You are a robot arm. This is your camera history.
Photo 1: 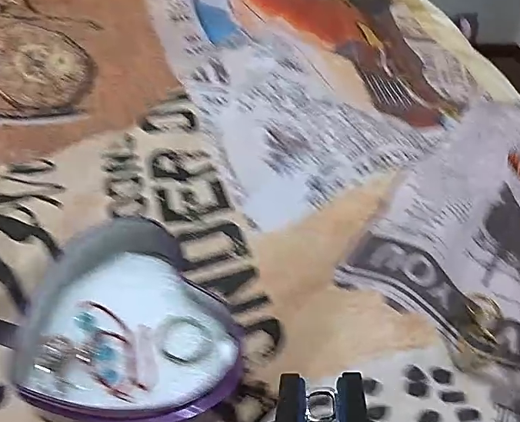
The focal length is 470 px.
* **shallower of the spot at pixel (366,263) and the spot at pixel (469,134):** The spot at pixel (366,263)
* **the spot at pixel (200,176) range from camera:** 28.9 cm
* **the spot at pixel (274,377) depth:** 18.9 cm
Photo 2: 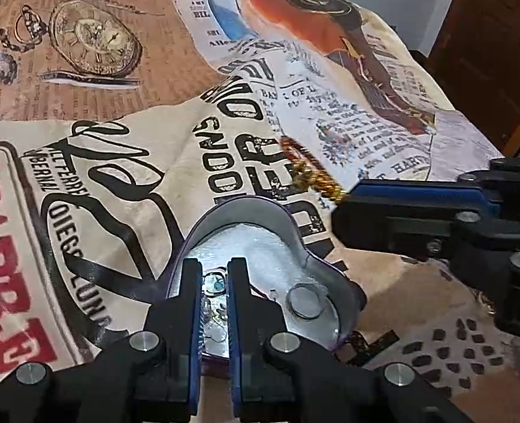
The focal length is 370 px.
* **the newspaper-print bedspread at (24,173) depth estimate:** 20.9 cm
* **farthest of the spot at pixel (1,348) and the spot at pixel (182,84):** The spot at pixel (182,84)
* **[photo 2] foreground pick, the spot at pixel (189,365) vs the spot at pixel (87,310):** The spot at pixel (189,365)
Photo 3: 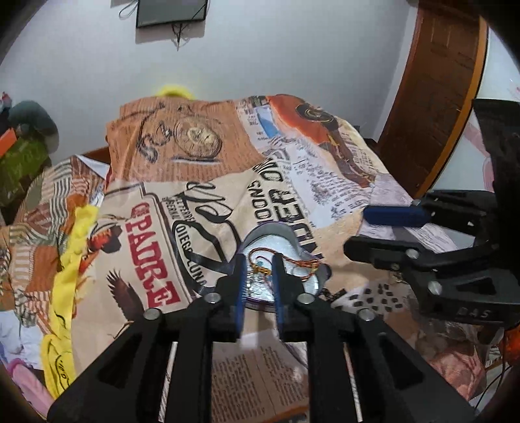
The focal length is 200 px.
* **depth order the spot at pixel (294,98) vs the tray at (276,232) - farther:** The spot at pixel (294,98)
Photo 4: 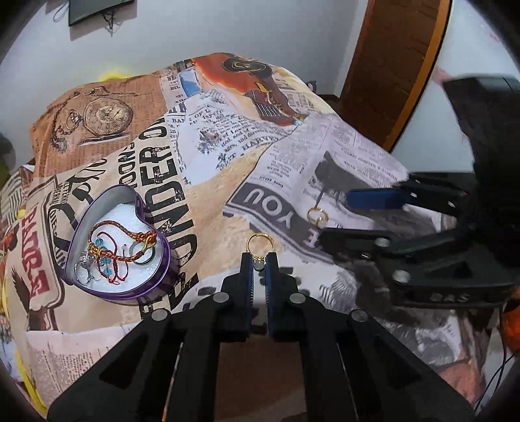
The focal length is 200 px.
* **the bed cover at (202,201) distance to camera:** 18.2 cm
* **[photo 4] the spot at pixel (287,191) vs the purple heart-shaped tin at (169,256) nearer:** The purple heart-shaped tin at (169,256)
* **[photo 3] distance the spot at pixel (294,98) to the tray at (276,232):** 64.3 cm
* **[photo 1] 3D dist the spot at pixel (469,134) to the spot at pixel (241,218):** 19.4 cm
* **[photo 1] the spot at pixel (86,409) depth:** 16.2 cm
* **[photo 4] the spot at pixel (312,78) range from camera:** 156.7 cm
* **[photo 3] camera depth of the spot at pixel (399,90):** 140.7 cm
